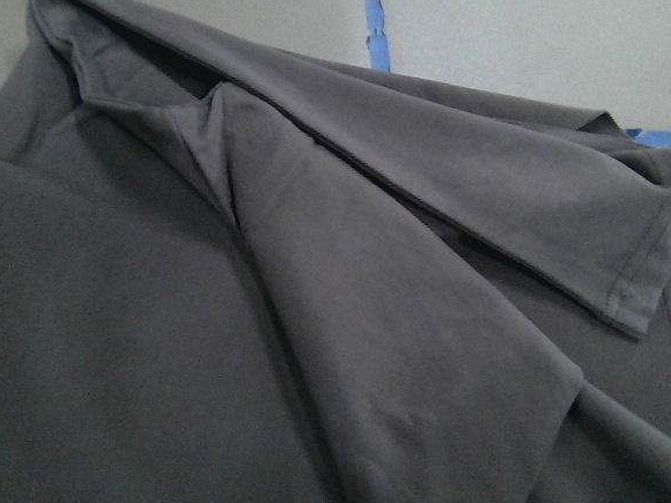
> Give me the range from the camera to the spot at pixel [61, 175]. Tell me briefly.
22.6 centimeters or so.
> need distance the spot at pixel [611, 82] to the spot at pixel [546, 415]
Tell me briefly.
approx 18.7 centimeters
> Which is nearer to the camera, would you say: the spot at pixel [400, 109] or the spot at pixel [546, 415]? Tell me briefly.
The spot at pixel [546, 415], it seems.
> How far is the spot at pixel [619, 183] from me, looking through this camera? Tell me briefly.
I'd estimate 25.6 centimeters.
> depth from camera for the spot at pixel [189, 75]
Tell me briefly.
It's roughly 25.3 centimeters from the lens.
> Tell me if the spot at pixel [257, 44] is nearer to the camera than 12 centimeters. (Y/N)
N
